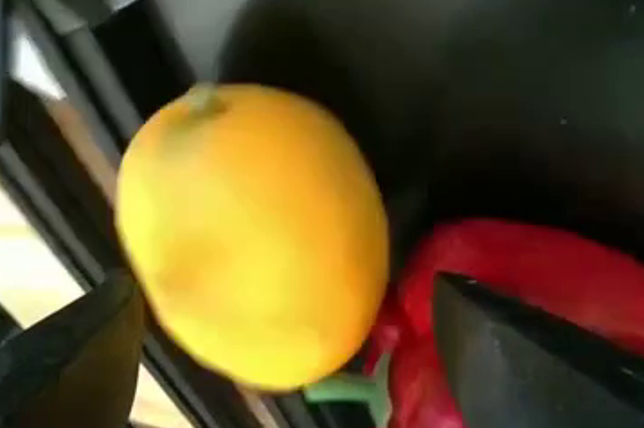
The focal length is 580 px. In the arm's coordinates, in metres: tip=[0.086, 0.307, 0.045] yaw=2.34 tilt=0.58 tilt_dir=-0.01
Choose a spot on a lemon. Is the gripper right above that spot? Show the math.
Lemon: at (254, 232)
Where the gripper would land: (291, 296)
Error right in the picture ≈ -0.009 m
Error up in the picture ≈ 0.011 m
Picture right, in the arm's axes = (cos(yaw), sin(yaw)) = (cos(2.34), sin(2.34)) = (-0.696, 0.718)
Picture up, in the arm's axes = (-sin(yaw), cos(yaw)) = (-0.718, -0.696)
Move = error right · picture right + error up · picture up = -0.009 · (-0.696, 0.718) + 0.011 · (-0.718, -0.696) = (-0.002, -0.014) m
Goal = tip + move = (0.086, 0.307) + (-0.002, -0.014) = (0.084, 0.293) m
Length of the move = √((-0.002)² + (-0.014)²) = 0.014 m
Lined up (within 0.02 m)? 0.014 < 0.02, so yes
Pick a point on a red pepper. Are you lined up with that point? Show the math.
Red pepper: at (592, 286)
Where the gripper would land: (291, 296)
Error right in the picture ≈ 0.054 m
Error up in the picture ≈ -0.006 m
Picture right, in the arm's axes = (cos(yaw), sin(yaw)) = (cos(2.34), sin(2.34)) = (-0.696, 0.718)
Picture up, in the arm's axes = (-sin(yaw), cos(yaw)) = (-0.718, -0.696)
Move = error right · picture right + error up · picture up = 0.054 · (-0.696, 0.718) + (-0.006) · (-0.718, -0.696) = (-0.033, 0.043) m
Goal = tip + move = (0.086, 0.307) + (-0.033, 0.043) = (0.053, 0.350) m
Length of the move = √((-0.033)² + 0.043²) = 0.054 m
Lined up (within 0.02 m)? 0.054 ≥ 0.02, so no
